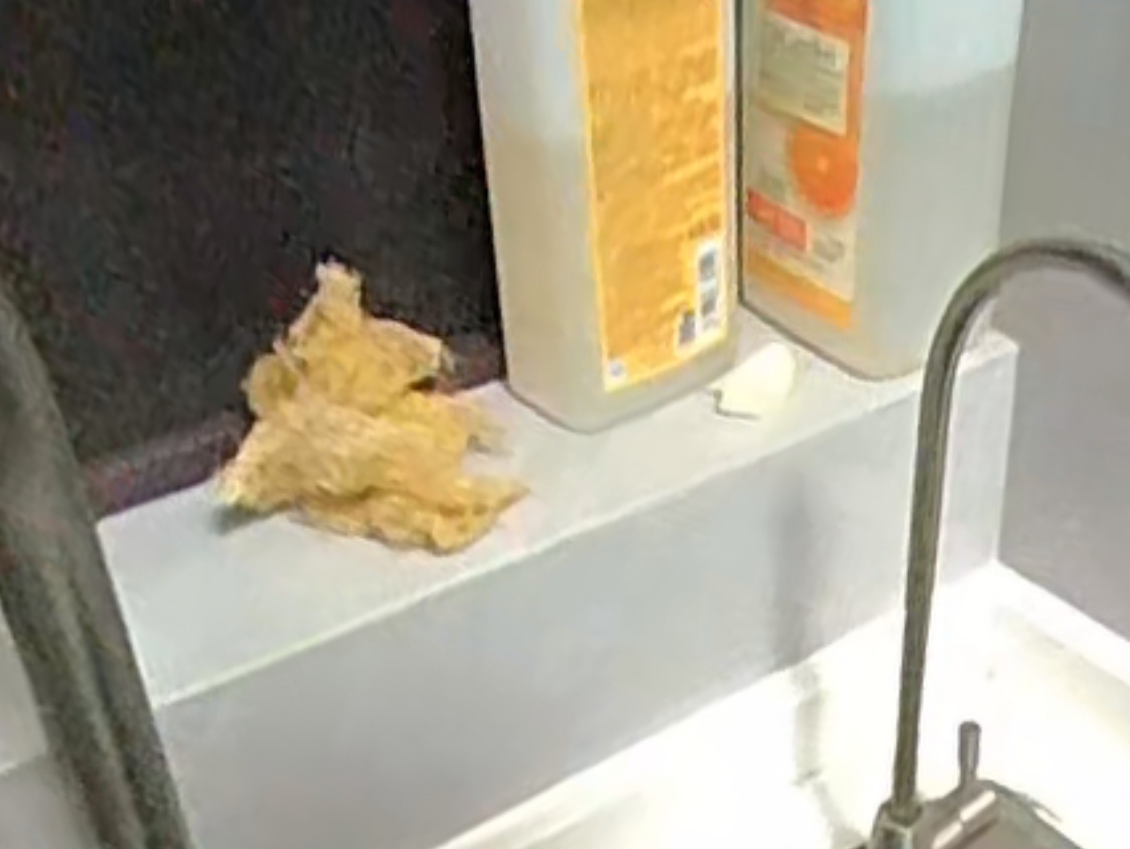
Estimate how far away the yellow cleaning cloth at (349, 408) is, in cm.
54.9
